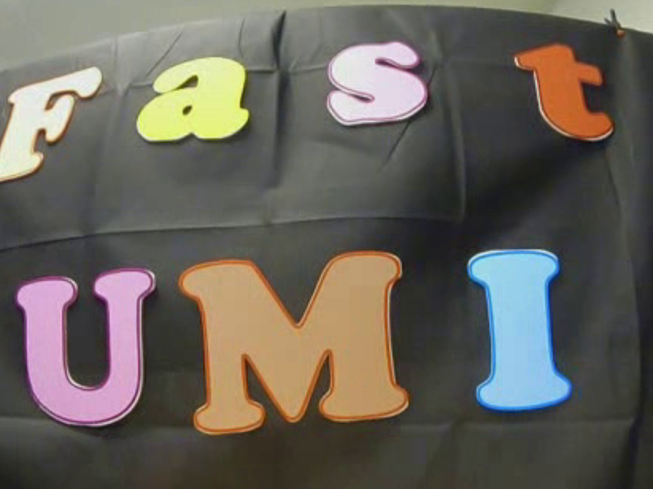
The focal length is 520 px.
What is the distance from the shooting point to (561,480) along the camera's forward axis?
67.1 centimetres

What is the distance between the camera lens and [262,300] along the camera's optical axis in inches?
32.47

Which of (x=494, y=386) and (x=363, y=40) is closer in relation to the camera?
(x=494, y=386)

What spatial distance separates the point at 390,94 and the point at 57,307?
730mm

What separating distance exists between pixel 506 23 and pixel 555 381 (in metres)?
0.824

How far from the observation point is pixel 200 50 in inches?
40.81

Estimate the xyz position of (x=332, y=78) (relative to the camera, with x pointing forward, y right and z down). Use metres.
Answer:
(0.960, 0.011, -0.365)

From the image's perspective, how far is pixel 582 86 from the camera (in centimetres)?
91.7

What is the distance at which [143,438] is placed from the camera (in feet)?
2.518

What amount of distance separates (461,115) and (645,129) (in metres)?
0.354

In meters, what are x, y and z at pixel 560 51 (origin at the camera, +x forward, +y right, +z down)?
(0.947, 0.455, -0.488)

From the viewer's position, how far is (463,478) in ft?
2.277

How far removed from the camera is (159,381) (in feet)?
2.622

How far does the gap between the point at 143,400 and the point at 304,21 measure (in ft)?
2.959

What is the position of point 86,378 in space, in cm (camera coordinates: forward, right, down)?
(81.2, -41.6, 23.7)

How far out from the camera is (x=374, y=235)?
840 mm

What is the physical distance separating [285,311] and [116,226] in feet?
1.198

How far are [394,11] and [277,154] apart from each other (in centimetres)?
46.2

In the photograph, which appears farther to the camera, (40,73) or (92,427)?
(40,73)

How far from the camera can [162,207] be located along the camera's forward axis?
35.77 inches
